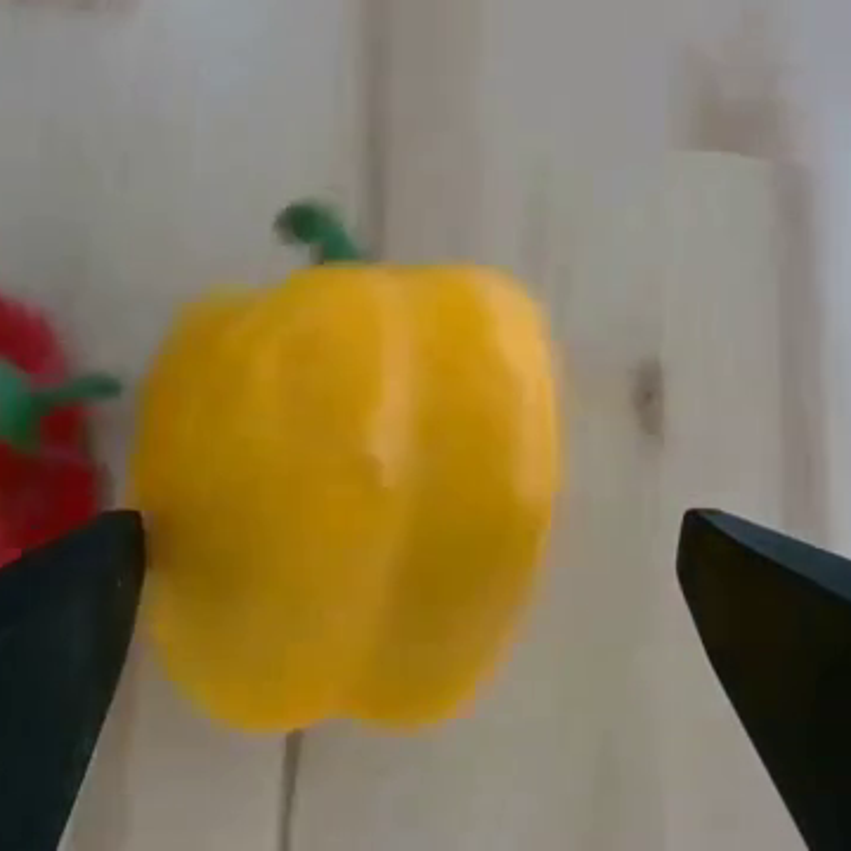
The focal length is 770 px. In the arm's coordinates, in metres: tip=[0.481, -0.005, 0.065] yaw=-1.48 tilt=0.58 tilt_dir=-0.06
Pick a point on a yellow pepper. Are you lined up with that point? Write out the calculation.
Yellow pepper: pixel (348, 521)
Where the gripper would land: (431, 559)
Offset right in the picture ≈ -0.012 m
Offset up in the picture ≈ 0.004 m
Picture right, in the arm's axes = (cos(yaw), sin(yaw)) = (cos(-1.48), sin(-1.48)) = (0.091, -0.996)
Picture up, in the arm's axes = (-sin(yaw), cos(yaw)) = (0.996, 0.091)
Move = offset right · picture right + offset up · picture up = -0.012 · (0.091, -0.996) + 0.004 · (0.996, 0.091) = (0.003, 0.012) m
Target = tip + move = (0.481, -0.005) + (0.003, 0.012) = (0.484, 0.007) m
Length of the move = √(0.003² + 0.012²) = 0.012 m
Lined up (within 0.02 m)? 0.012 < 0.02, so yes
